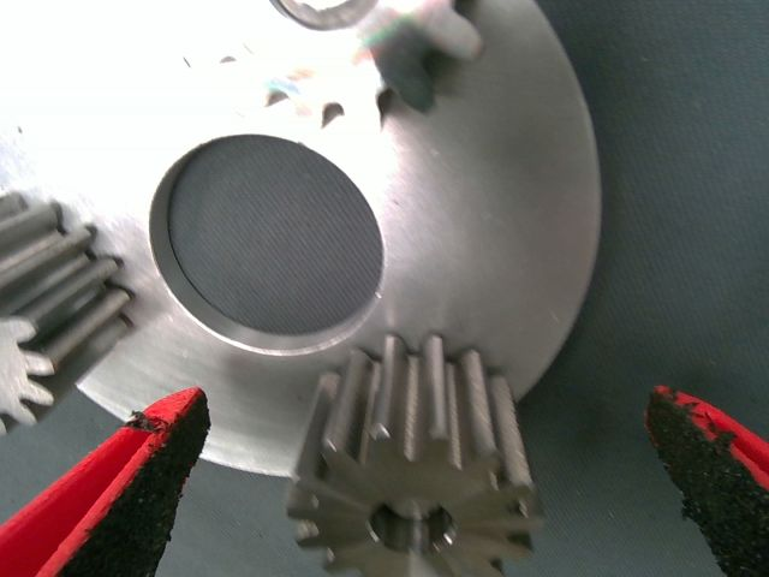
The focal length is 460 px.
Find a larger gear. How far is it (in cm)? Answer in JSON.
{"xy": [415, 475], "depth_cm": 8.5}
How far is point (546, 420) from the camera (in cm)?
12.6
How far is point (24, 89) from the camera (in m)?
0.086
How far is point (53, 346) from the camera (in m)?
0.084
